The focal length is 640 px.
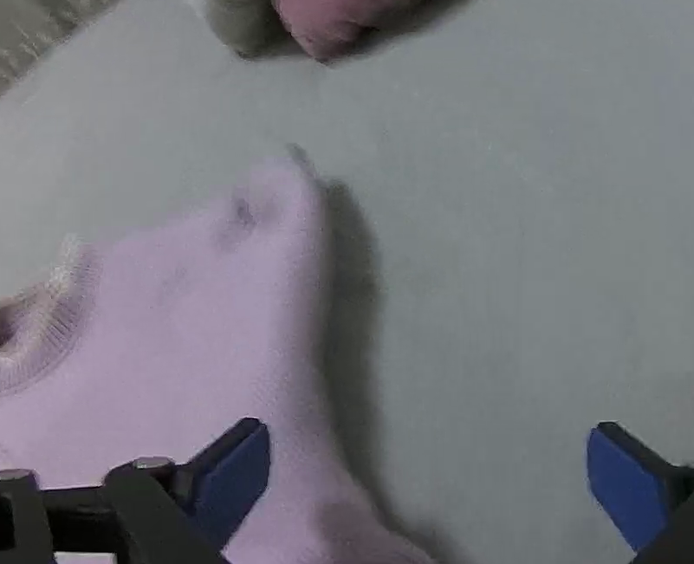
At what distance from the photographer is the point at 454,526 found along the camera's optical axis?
6.85 inches

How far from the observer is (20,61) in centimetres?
223.5

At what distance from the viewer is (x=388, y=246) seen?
270mm

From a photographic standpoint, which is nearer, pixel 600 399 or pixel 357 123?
pixel 600 399

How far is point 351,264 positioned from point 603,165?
0.11 m

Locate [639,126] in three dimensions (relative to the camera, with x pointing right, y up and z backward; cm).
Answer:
(11.8, 6.4, -23.9)

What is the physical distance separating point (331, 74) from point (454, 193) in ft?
0.62

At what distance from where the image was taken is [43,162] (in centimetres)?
67.8

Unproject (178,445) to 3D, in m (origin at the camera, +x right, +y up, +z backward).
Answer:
(-0.070, -0.066, -0.252)

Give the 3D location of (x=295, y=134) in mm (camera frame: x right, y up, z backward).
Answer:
(-33, 89, -386)

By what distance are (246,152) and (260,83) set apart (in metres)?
0.10

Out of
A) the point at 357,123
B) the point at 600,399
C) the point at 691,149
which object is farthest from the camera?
the point at 357,123

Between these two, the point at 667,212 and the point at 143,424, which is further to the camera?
the point at 143,424

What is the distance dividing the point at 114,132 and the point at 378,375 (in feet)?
1.55

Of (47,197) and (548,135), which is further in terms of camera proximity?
(47,197)

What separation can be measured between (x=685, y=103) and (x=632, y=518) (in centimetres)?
20.0

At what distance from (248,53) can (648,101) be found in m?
0.36

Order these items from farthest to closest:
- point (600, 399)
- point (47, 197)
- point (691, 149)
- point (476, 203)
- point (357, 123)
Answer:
point (47, 197) > point (357, 123) > point (476, 203) > point (691, 149) > point (600, 399)

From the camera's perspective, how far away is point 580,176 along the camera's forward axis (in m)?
0.24

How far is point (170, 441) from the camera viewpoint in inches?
10.07

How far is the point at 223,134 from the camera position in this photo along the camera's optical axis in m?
0.45

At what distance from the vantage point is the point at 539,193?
245 millimetres

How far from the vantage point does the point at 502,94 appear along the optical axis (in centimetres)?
30.2
